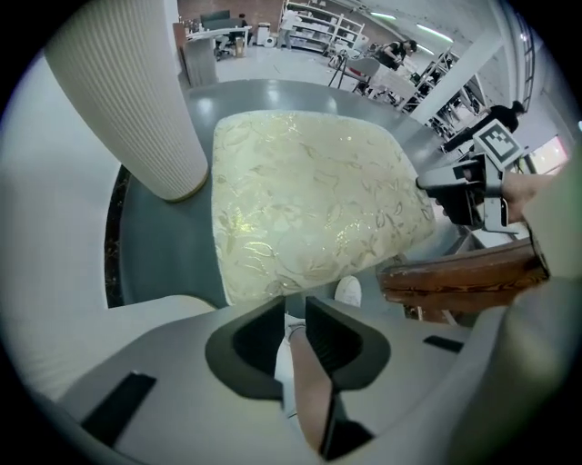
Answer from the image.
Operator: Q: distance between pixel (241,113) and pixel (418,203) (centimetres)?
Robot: 27.4cm
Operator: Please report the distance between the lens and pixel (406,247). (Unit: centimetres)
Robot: 14.3cm
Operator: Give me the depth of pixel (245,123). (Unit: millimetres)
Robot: 135mm
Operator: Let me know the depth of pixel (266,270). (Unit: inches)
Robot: 4.2in
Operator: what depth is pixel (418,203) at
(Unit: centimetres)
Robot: 15.9cm
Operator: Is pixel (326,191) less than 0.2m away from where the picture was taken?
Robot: yes
